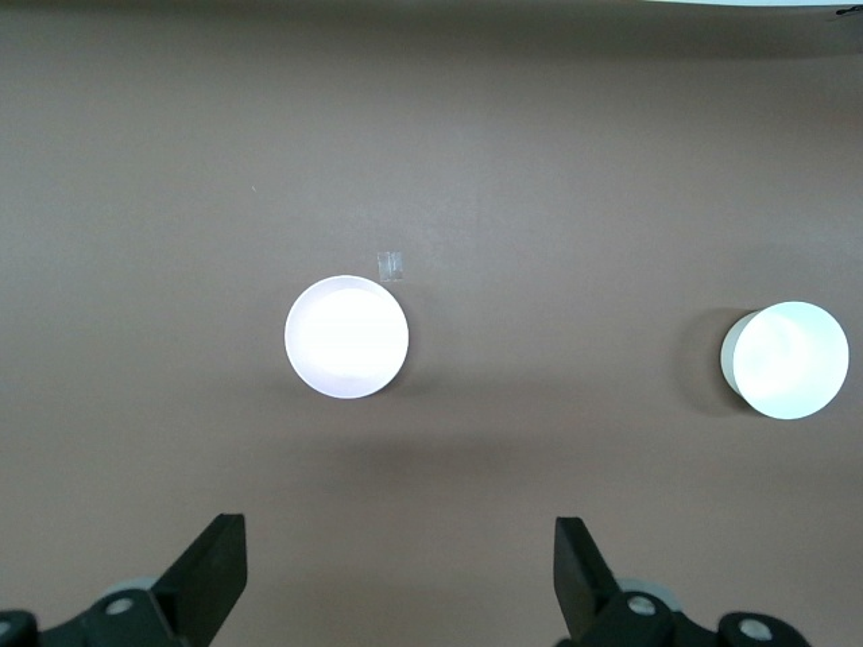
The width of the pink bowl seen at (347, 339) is 4.8 inches.
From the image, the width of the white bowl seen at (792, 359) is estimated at 4.8 inches.
